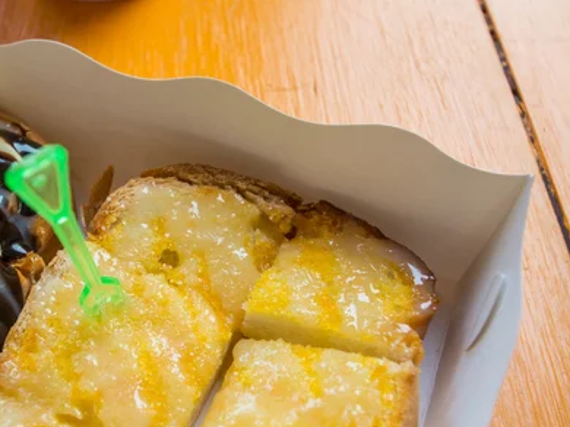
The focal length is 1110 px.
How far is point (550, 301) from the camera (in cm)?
28.3
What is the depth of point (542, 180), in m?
0.310
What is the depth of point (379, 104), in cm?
33.2
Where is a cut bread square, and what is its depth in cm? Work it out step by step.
Location: (116, 357)
Endpoints: (10, 334), (215, 378)
Apparent span = √((215 - 10)² + (378 - 334)²) = 210 px
Actual span ≈ 5.0 cm
Distance from the camera = focal length · actual span / apparent span = 1110 · 5.0 / 210 = 26.4 cm
